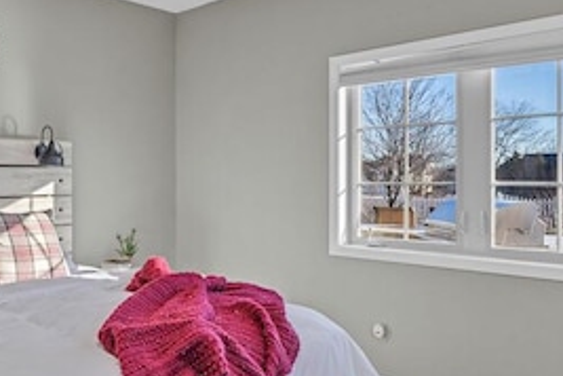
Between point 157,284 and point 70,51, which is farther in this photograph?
point 70,51

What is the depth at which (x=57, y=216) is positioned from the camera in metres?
3.77

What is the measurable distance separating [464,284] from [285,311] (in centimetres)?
148

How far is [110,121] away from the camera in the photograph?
14.0ft

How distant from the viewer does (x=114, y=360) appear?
5.89 feet

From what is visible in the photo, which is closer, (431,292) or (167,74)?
(431,292)

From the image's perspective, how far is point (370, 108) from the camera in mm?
4096

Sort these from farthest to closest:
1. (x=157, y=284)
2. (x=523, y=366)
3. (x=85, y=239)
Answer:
(x=85, y=239), (x=523, y=366), (x=157, y=284)

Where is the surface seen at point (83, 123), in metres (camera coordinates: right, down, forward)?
(-1.38, -0.45, 4.06)

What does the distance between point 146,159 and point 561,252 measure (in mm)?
2651

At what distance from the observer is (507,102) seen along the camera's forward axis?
362cm

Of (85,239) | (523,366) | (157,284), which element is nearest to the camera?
(157,284)

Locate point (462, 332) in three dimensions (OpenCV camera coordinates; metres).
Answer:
(0.91, 0.77, 3.63)

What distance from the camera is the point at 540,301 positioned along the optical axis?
3.41 meters

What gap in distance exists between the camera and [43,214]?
138 inches

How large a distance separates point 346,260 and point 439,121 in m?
0.98

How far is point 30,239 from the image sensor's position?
9.97 feet

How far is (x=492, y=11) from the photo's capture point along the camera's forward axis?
351 cm

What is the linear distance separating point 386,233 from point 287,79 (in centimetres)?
118

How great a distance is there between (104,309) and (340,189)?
205cm

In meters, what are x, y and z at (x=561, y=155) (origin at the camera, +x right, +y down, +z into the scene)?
(1.33, -0.17, 3.49)

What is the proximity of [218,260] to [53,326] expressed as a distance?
2482 mm

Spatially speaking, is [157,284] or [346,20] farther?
[346,20]
